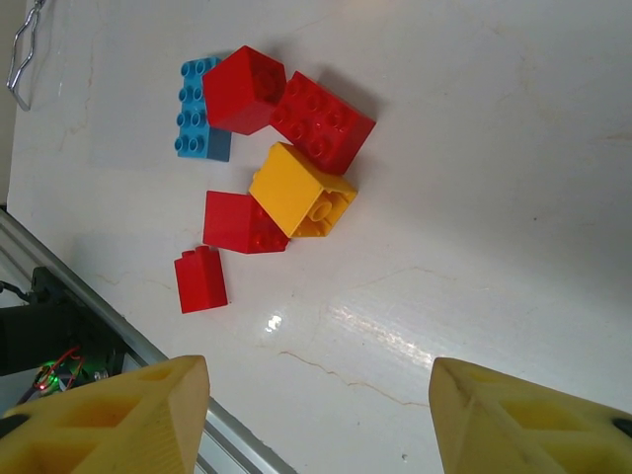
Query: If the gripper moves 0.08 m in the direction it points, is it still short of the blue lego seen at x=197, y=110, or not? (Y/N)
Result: Y
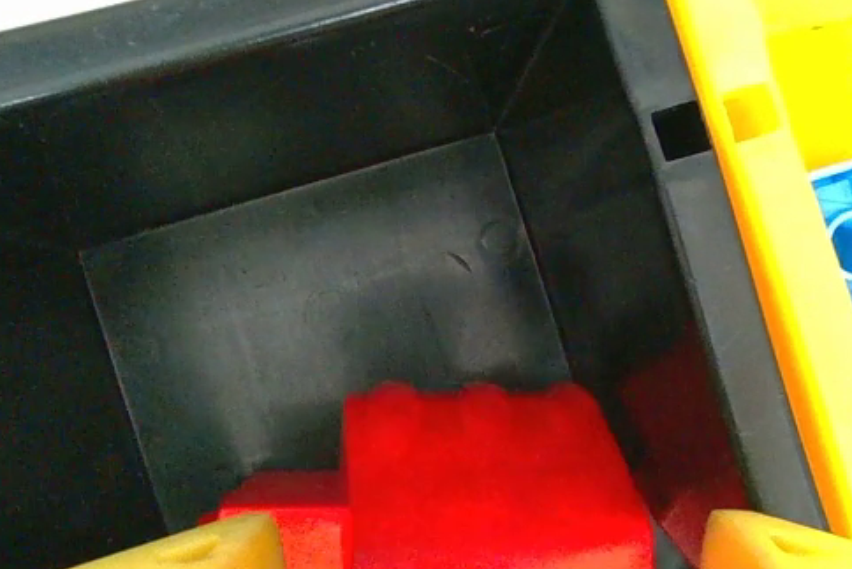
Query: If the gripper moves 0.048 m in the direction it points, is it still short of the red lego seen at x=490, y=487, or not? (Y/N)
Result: N
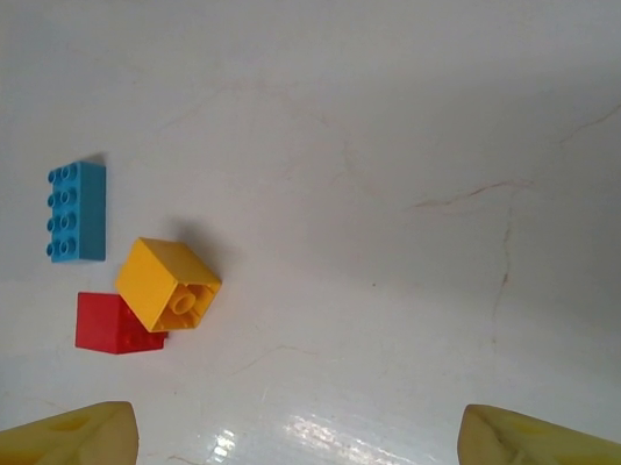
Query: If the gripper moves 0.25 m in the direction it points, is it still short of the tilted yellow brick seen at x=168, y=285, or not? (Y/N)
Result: N
